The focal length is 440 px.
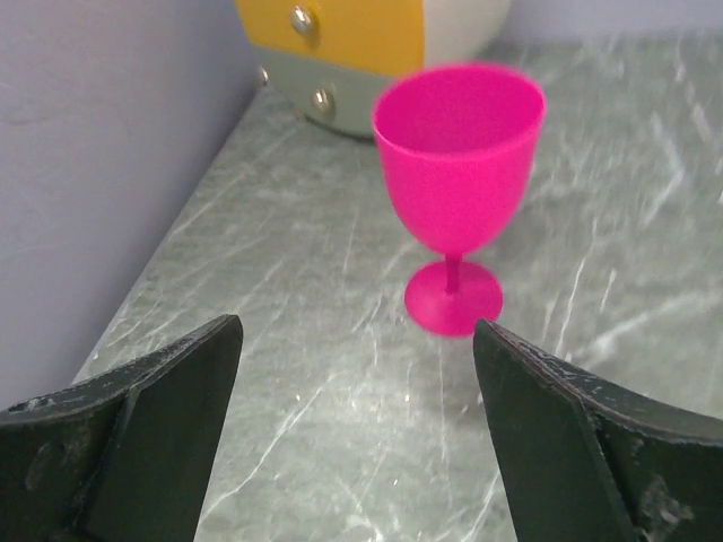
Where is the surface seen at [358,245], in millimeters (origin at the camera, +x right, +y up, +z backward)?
(-2, 25, -395)

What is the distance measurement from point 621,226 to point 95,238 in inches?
18.10

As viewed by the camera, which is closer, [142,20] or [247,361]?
[247,361]

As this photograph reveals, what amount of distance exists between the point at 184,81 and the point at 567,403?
53.9 centimetres

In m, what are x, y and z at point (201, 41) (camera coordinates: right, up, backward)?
(-0.190, 0.278, -0.524)

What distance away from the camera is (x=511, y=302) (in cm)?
33.5

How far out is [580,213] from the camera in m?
0.38

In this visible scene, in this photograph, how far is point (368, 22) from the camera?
0.36m

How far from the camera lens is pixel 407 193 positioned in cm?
22.8

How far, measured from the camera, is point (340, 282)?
0.37m

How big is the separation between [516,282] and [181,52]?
1.433 feet

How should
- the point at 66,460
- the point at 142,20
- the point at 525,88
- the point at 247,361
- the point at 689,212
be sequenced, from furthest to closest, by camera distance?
the point at 142,20 → the point at 689,212 → the point at 247,361 → the point at 525,88 → the point at 66,460

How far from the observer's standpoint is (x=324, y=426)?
29.8 cm

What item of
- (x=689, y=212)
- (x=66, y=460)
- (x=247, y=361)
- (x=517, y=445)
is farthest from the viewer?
(x=689, y=212)

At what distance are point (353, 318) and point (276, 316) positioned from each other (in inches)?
2.53

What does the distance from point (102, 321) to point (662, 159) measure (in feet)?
1.78

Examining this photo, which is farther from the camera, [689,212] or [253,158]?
[253,158]

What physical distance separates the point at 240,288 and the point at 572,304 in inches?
10.57

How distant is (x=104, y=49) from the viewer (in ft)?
1.30

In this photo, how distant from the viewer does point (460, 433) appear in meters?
0.28

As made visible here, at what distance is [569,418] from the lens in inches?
3.30

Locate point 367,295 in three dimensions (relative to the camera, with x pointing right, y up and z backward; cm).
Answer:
(0.6, -1.7, -36.0)

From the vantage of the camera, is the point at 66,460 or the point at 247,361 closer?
the point at 66,460
